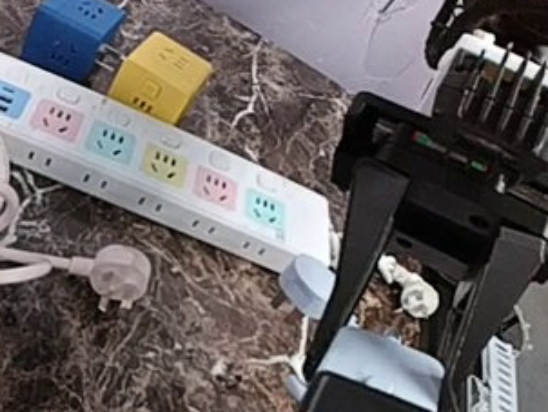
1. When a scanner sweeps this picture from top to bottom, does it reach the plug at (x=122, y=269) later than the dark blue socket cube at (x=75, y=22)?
Yes
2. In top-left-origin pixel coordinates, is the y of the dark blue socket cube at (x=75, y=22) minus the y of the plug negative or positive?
Negative
